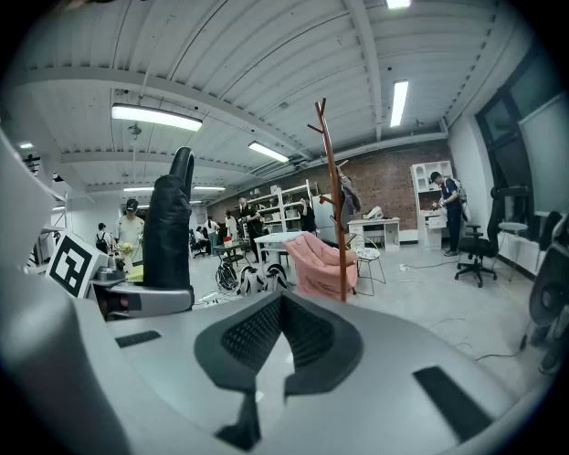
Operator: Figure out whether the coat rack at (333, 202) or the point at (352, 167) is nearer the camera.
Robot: The coat rack at (333, 202) is closer.
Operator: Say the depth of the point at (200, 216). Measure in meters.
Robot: Depth: 4.738 meters.
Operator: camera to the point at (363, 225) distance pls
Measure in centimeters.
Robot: Roughly 306.6 centimeters from the viewpoint.
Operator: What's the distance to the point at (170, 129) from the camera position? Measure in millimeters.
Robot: About 1596 millimeters from the camera.
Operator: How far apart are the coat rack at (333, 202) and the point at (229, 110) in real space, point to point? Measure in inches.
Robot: Looks like 82.0 inches.
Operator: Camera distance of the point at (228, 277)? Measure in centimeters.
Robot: 214.7 centimeters.
